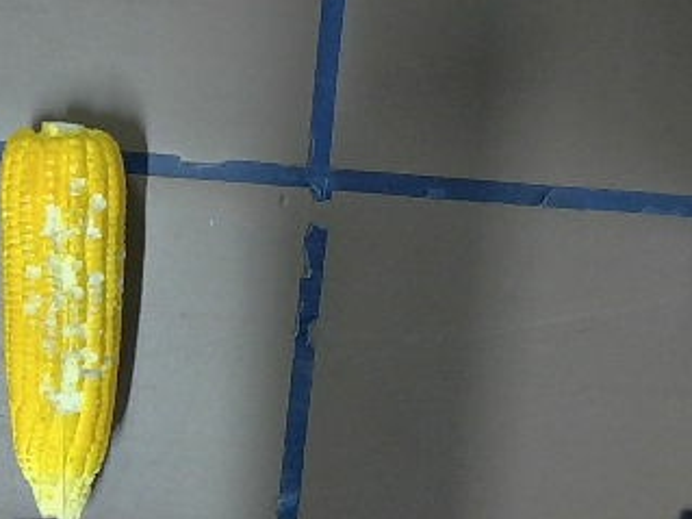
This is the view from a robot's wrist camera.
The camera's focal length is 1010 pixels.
The real-world distance between point (562, 391) and point (556, 441) is approximately 2.5cm.
The real-world distance between point (194, 272) and point (610, 46) is approximately 21.0cm.
The real-world distance between point (517, 100) and point (434, 391) is approximately 14.0cm.
From the viewpoint of this photo, point (434, 391) is 47.9cm away.
Judging by eye, point (610, 46) is 44.5cm from the camera.
The distance between the lens and point (562, 391) is 48.5cm.
Point (517, 100) is at a depth of 44.7cm.
